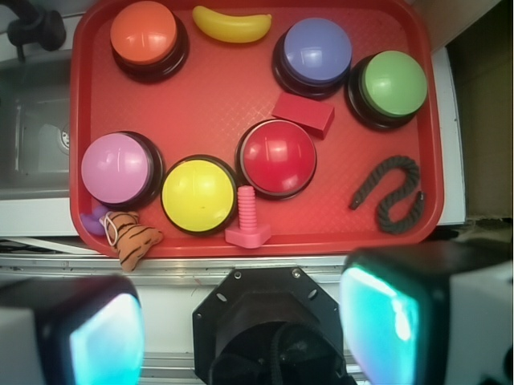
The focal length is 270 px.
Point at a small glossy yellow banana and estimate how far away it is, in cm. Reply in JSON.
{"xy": [231, 24], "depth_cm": 27.7}
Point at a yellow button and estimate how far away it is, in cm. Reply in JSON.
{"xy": [198, 193], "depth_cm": 26.2}
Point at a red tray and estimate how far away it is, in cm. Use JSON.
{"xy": [218, 96], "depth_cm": 29.3}
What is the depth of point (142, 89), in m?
0.291
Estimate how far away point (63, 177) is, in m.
0.310
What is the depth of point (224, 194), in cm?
26.5
